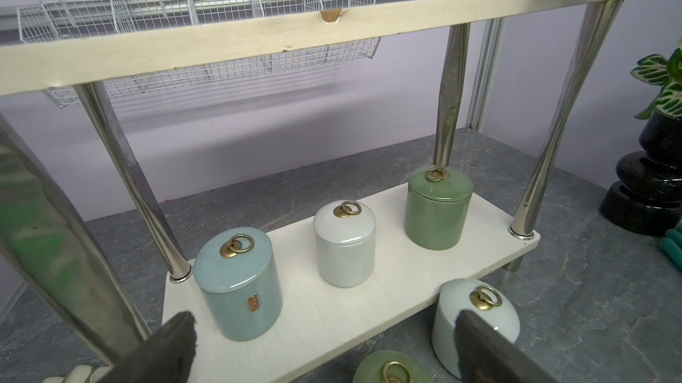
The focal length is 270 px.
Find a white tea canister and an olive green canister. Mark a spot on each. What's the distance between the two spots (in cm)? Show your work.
White tea canister: pixel (345, 220), depth: about 30.6 cm
Olive green canister: pixel (439, 188), depth: about 33.6 cm
Difference in the image plane: about 12.7 cm
Depth difference = 33.6 - 30.6 = 3.0 cm
Distance = sqrt(difference in the image plane^2 + depth difference^2) = sqrt(12.7^2 + 3.0^2) = 13.0 cm
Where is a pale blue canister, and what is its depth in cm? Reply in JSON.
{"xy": [235, 264], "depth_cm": 26.1}
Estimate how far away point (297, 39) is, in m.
0.136
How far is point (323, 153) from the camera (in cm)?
76.7
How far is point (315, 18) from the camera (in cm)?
13.5
